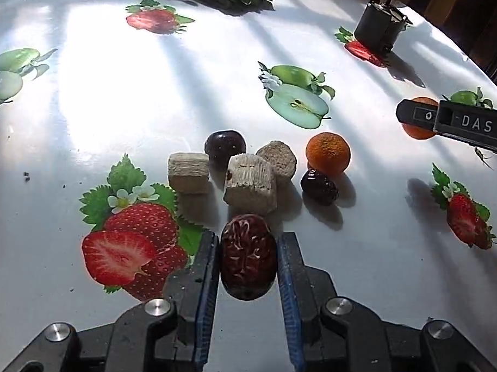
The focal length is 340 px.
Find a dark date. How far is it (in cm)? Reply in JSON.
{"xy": [248, 270], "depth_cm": 10.6}
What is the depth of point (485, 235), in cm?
24.2
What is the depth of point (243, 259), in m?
0.107
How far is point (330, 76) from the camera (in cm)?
34.0
